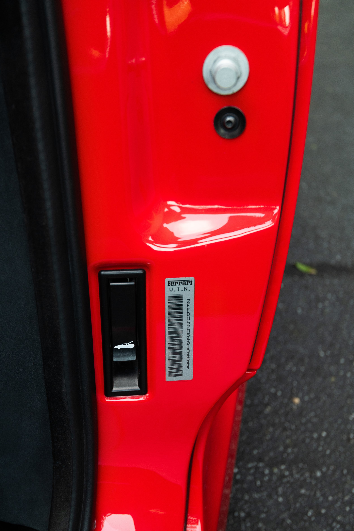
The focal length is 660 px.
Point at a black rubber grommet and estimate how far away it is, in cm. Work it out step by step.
Position in the image: (230, 122)
Opposite edges: (221, 136), (238, 108)
Apparent span = √((238 - 221)² + (136 - 108)²) = 33 px
True span ≈ 2.1 cm
Depth = focal length × true span / apparent span = 660 × 2.1 / 33 = 42.0 cm
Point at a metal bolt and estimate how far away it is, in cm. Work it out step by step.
Position in the image: (225, 69)
Opposite edges: (218, 93), (233, 46)
Apparent span = √((233 - 218)² + (93 - 46)²) = 49 px
True span ≈ 3.1 cm
Depth = focal length × true span / apparent span = 660 × 3.1 / 49 = 41.8 cm
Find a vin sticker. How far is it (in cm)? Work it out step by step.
Position in the image: (179, 327)
Opposite edges: (179, 279), (179, 378)
Apparent span = 378 - 279 = 99 px
True span ≈ 7.1 cm
Depth = focal length × true span / apparent span = 660 × 7.1 / 99 = 47.3 cm
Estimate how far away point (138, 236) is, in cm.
44.2
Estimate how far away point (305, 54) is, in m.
0.41
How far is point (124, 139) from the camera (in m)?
0.42
